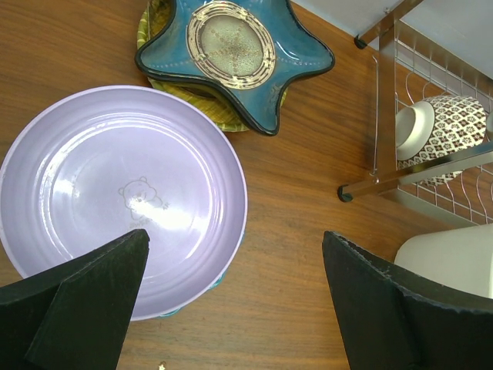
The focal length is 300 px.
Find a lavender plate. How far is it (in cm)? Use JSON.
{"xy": [117, 159], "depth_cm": 26.9}
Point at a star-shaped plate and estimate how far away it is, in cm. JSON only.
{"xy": [243, 49], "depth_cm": 33.5}
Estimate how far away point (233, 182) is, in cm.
30.3
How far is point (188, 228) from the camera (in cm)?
28.9
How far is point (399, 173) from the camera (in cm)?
32.1
